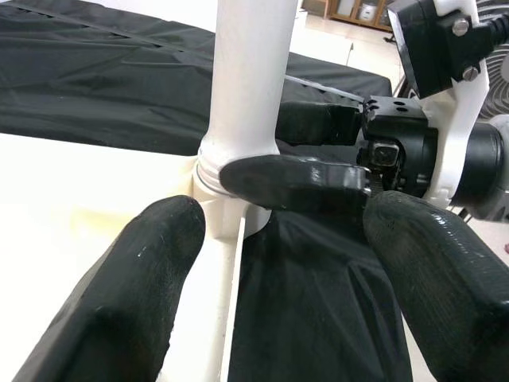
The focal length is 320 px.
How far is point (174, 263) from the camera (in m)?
0.075
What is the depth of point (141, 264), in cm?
6.3
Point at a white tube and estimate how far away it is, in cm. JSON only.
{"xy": [253, 32], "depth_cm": 14.5}
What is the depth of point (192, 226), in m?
0.091
